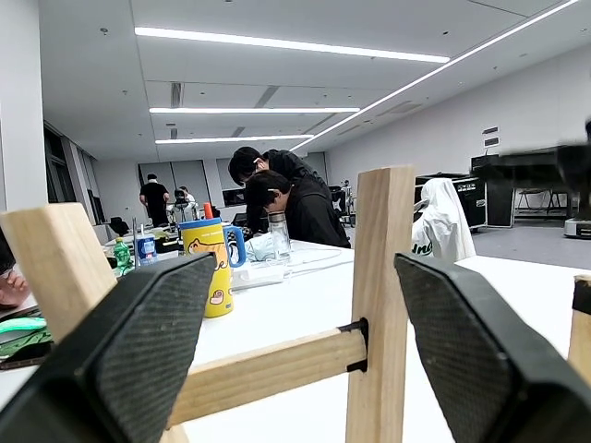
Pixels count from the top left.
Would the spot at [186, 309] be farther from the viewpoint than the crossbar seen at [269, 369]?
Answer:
nope
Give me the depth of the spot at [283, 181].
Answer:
153.0 centimeters
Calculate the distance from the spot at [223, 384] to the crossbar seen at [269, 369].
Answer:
2.3 centimeters
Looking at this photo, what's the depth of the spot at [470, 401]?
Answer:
5.9 centimeters
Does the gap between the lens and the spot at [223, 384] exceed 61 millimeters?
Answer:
yep
